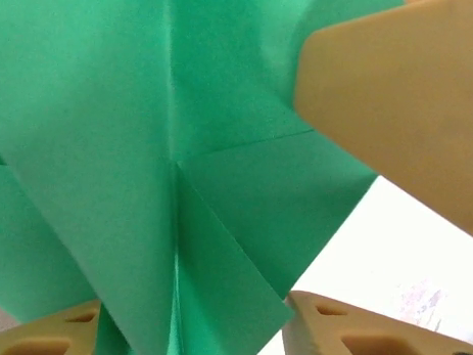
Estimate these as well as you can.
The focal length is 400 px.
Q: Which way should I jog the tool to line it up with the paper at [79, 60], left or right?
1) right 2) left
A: 2) left
